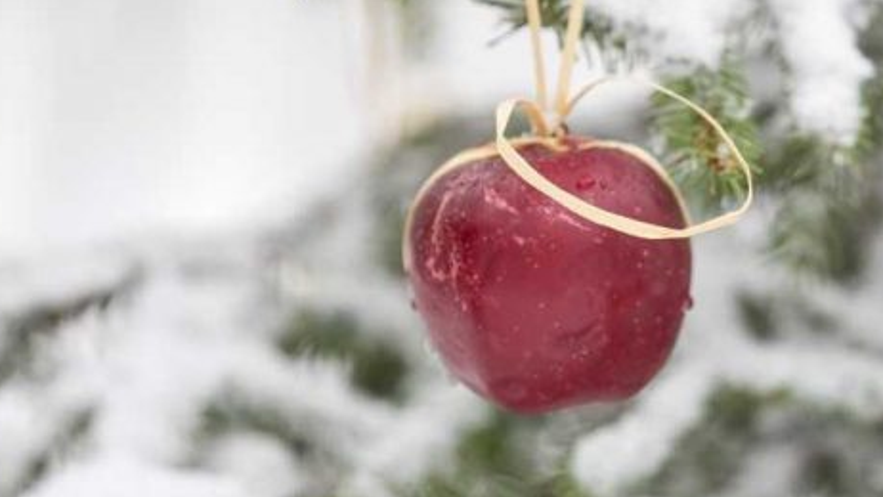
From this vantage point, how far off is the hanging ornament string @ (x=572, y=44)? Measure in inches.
20.0 in
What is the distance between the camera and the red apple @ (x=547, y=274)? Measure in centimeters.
48.6 cm
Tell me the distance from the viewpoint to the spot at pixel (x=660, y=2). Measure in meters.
0.552 m
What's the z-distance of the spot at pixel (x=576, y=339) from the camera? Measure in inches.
19.5 in
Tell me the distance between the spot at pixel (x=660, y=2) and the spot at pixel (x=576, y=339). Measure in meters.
0.110 m
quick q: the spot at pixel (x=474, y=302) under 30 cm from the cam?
no
